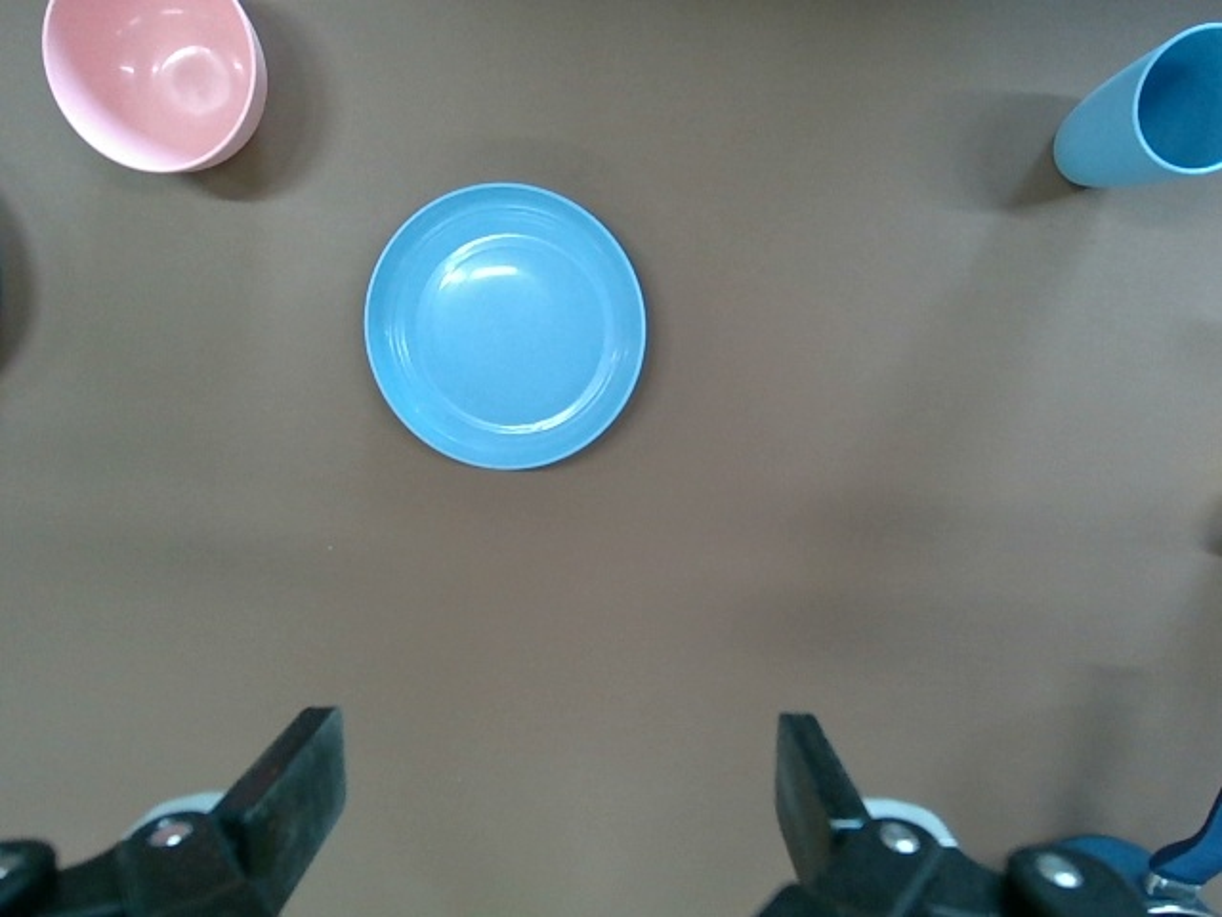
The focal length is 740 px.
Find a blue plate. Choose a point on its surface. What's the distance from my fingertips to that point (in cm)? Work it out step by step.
Where the fingertips would meet: pixel (567, 730), depth ≈ 16.4 cm
Blue plate: pixel (506, 325), depth ≈ 53.9 cm
Ahead = object depth - fingertip depth = 53.9 - 16.4 = 37.5 cm
Right of the fingertips ≈ -6.9 cm
Down from the fingertips ≈ -15.9 cm
Straight-line distance = √(ahead² + right² + down²) = √(37.5² + (-6.9)² + (-15.9)²) = 41.3 cm
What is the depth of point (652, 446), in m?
0.56
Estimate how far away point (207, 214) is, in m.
0.53
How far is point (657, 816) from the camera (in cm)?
61.2
